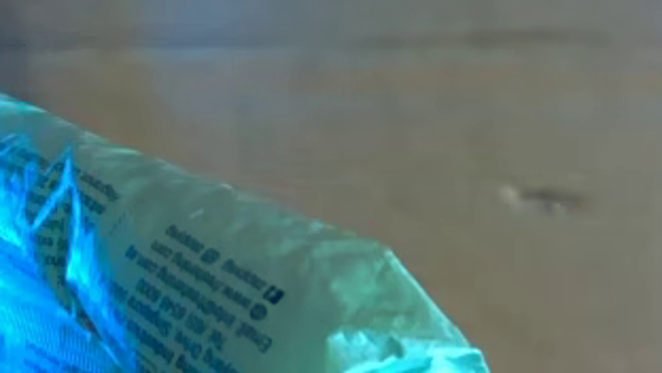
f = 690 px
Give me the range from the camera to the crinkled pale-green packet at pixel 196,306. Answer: 79 millimeters
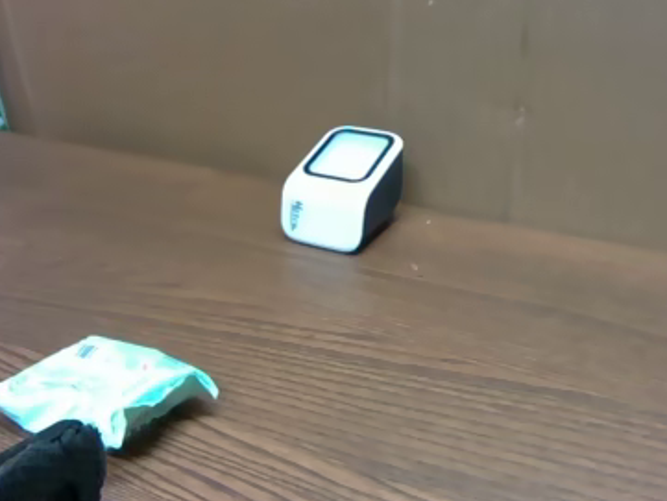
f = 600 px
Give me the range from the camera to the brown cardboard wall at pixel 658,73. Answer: 498 millimeters
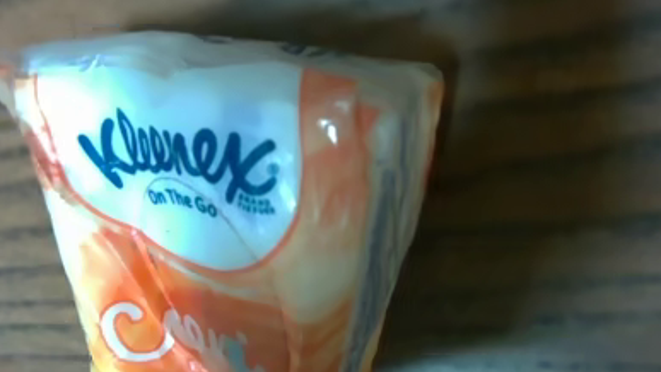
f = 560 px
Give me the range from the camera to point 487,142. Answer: 83 millimeters
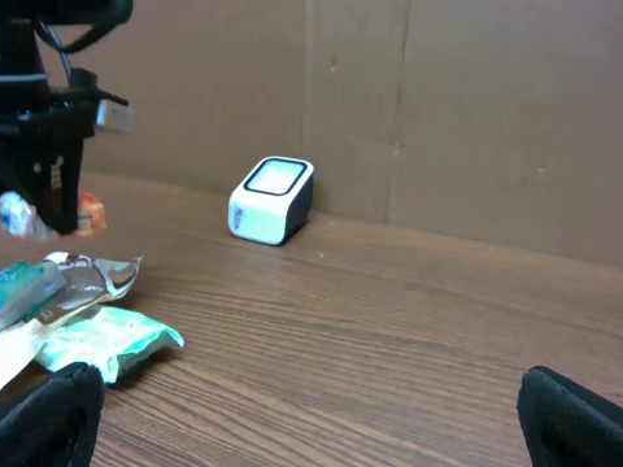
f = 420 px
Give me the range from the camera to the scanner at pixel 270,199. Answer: 561 millimeters
